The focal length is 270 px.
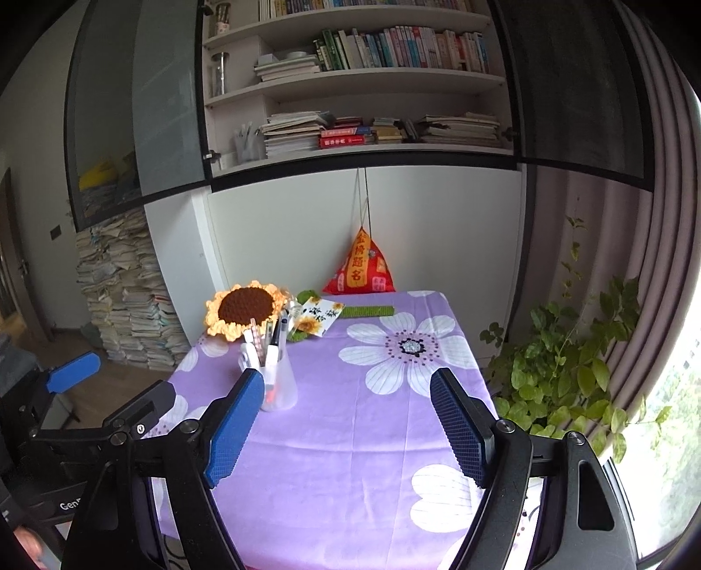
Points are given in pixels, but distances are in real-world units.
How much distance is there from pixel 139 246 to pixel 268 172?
675 millimetres

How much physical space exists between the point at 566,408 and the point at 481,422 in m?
0.660

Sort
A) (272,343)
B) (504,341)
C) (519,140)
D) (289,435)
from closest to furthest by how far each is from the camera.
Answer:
(289,435) → (272,343) → (519,140) → (504,341)

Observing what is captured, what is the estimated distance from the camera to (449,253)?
83.4 cm

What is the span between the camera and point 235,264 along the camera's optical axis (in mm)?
881

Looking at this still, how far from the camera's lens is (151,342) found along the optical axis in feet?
3.714

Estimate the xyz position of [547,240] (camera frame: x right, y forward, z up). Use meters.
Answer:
(0.659, 0.699, 0.197)

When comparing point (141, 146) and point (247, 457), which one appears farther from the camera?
point (141, 146)

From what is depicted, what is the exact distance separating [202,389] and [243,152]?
71.4 centimetres

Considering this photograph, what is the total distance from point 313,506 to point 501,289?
0.926 m

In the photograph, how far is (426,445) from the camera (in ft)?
1.008

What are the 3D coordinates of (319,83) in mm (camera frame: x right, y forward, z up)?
(-93, 673, 709)

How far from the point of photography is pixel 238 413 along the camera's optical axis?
0.288 ft

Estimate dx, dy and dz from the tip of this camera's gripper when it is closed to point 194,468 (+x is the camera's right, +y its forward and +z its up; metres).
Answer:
(-0.044, -0.074, -0.011)

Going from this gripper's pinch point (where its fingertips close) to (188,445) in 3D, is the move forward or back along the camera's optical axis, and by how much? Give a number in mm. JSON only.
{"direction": "back", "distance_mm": 66}

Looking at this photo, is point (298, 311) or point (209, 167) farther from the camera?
point (209, 167)

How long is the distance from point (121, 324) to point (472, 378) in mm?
1630

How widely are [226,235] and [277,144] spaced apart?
346mm

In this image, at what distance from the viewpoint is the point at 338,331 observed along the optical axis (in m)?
0.558

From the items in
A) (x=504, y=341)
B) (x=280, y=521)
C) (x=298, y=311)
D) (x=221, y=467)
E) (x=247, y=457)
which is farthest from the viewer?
(x=504, y=341)

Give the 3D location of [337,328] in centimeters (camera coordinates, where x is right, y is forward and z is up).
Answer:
(-2.2, 56.9, -6.0)

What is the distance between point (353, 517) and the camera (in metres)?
0.230

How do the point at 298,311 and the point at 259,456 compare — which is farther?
the point at 298,311

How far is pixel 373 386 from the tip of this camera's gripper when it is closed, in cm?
30.7

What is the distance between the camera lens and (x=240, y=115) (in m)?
0.709

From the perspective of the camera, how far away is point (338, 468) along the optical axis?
293 millimetres

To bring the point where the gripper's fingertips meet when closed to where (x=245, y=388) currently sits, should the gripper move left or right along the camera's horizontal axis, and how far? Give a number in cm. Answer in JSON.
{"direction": "left", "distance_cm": 4.2}
